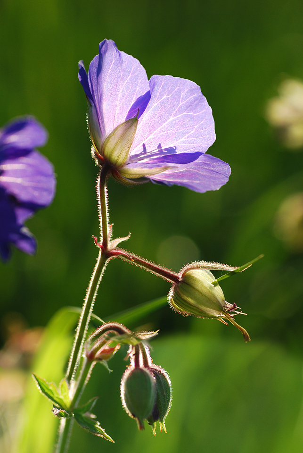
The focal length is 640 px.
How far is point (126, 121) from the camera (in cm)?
11.8
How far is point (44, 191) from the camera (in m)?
0.141
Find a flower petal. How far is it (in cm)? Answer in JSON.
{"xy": [116, 86], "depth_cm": 11.7}
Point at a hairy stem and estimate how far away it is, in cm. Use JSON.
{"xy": [146, 265], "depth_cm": 11.3}
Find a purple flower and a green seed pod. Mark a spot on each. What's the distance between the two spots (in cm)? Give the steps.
Purple flower: pixel (149, 123), depth ≈ 12.3 cm
Green seed pod: pixel (202, 297), depth ≈ 11.4 cm
Gap in the image plane ≈ 3.4 cm
Depth gap = 12.3 − 11.4 = 0.9 cm
Straight-line distance = √(gap in the image plane² + depth gap²) = √(3.4² + 0.9²) = 3.5 cm
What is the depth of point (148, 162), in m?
0.122
